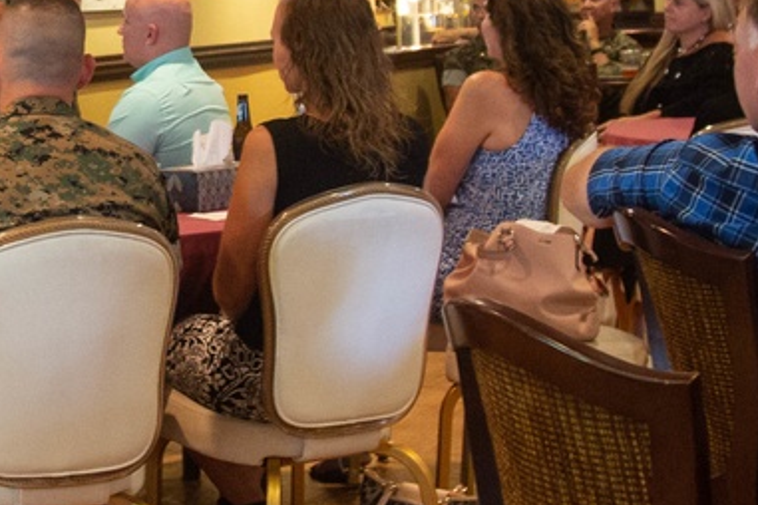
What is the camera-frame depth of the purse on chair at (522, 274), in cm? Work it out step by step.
Edge pixels: (446, 276), (601, 323)
Actual span across the line of sight ≈ 34.8 cm
Span in the image = √((601 − 446)² + (323 − 276)²) = 162 px
Focal length ≈ 1930 px
Distance from the camera = focal length × actual span / span in the image = 1930 × 34.8 / 162 = 414.6 cm
